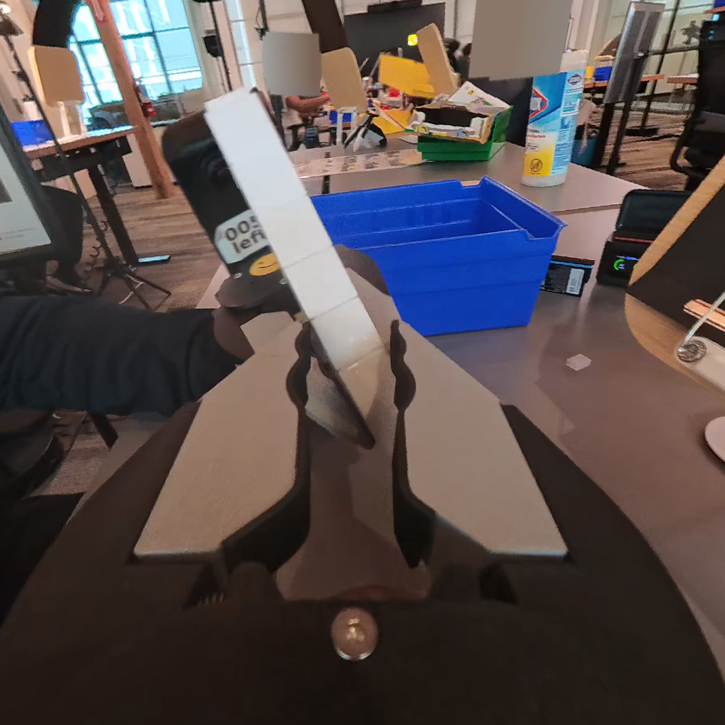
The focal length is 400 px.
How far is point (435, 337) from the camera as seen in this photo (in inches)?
15.74

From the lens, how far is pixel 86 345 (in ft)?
1.072

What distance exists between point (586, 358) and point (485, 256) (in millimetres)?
123

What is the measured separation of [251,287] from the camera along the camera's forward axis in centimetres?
22.5

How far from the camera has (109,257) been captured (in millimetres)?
2039

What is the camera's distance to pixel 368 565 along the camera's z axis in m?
0.218

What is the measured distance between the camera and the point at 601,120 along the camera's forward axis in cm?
343.6

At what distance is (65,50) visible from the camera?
6.012 feet

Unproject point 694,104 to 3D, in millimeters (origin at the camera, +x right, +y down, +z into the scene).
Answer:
(1739, -1358, 2132)

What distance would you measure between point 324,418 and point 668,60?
23.151ft

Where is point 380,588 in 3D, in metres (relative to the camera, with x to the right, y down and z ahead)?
(0.009, 0.119, 0.208)

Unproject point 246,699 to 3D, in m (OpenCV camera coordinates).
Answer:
(-0.013, 0.038, 0.044)

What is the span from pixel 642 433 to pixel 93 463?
1.606 metres

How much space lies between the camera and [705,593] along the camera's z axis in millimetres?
195

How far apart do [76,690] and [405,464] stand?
56 mm

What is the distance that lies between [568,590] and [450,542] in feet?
0.058

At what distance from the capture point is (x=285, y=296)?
0.219m

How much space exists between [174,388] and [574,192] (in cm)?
77.6
